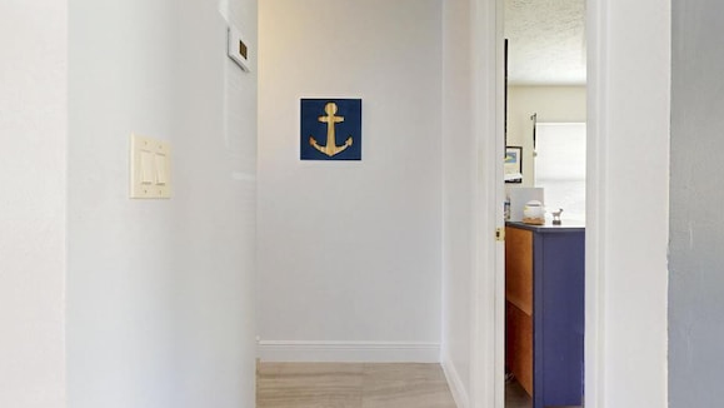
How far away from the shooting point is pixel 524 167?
226 inches

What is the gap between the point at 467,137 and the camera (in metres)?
2.39

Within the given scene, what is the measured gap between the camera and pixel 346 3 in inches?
126

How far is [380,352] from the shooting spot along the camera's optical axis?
127 inches

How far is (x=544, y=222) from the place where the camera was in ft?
8.70

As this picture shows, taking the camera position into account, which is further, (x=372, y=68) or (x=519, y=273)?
(x=372, y=68)

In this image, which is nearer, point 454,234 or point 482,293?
point 482,293

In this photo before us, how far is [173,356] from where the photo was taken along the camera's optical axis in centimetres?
103

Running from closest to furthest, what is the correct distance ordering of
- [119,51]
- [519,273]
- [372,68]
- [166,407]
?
[119,51] < [166,407] < [519,273] < [372,68]

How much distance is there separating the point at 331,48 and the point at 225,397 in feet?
7.86

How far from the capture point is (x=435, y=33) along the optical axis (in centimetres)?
319

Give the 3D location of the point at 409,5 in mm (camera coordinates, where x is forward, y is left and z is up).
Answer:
(3195, -309, 1288)

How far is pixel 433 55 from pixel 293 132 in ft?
3.40

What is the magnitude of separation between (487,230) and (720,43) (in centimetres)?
145

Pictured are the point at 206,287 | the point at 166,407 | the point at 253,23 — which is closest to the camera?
the point at 166,407

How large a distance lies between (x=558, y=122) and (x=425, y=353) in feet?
12.0

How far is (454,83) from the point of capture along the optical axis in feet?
9.07

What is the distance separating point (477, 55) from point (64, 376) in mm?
1945

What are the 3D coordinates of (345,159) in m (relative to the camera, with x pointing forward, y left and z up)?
(3.23, 0.10, 0.29)

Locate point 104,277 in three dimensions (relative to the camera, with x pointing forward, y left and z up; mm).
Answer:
(742, 379, -107)

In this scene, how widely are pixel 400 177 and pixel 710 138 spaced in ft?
8.30

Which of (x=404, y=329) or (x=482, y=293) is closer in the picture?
(x=482, y=293)

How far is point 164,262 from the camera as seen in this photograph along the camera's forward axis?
0.97 meters
